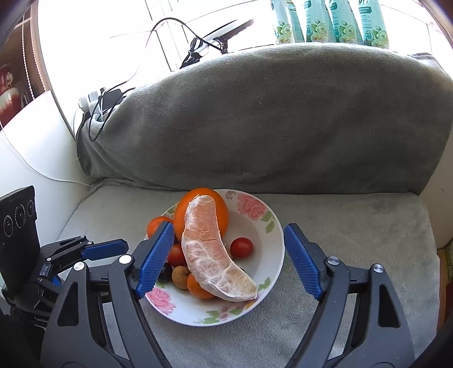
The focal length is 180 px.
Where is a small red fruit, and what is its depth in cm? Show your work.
Position in the image: (241, 247)
Endpoints: (229, 248), (253, 247)
Size in pixels = sqrt((253 - 229)^2 + (248 - 247)^2) = 24 px
Real size ≈ 2.6 cm
Depth = focal length * real size / size in pixels = 180 * 2.6 / 24 = 19.5 cm
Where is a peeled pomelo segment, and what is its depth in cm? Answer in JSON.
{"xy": [209, 254], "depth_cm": 14.1}
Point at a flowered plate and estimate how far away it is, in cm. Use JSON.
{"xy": [198, 318], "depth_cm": 12.3}
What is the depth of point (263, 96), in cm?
16.2
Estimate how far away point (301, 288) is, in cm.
14.3
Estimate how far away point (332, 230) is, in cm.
17.7
